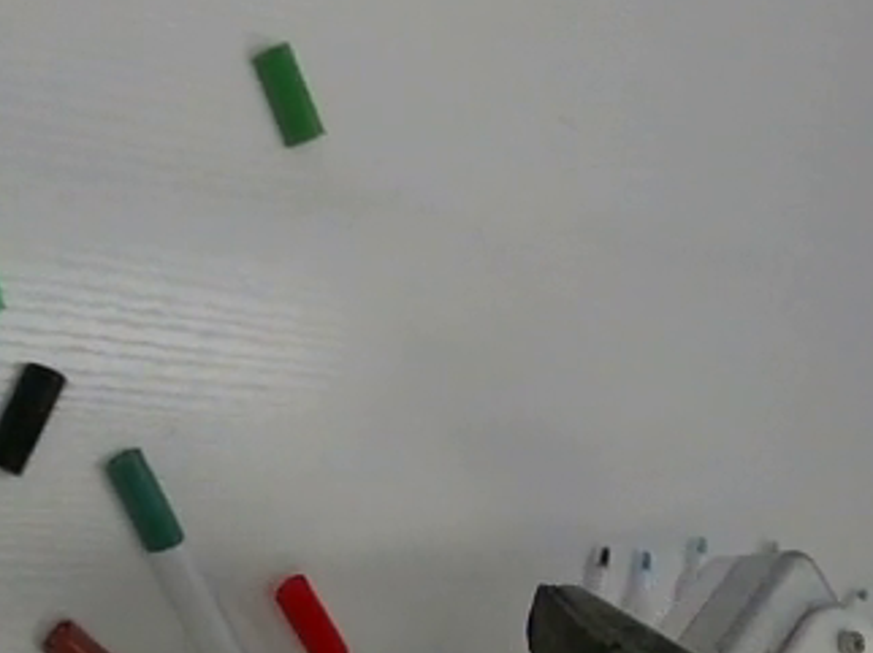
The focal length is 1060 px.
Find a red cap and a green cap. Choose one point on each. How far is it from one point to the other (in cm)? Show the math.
Red cap: pixel (294, 594), depth ~ 33.6 cm
Green cap: pixel (131, 478), depth ~ 30.8 cm
Difference in the image plane ~ 6.0 cm
Depth difference = 33.6 - 30.8 = 2.8 cm
Total distance = sqrt(difference in the image plane**2 + depth difference**2) = sqrt(6.0**2 + 2.8**2) = 6.6 cm
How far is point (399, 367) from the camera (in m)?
0.366
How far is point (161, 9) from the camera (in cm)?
30.9
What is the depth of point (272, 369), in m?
0.338
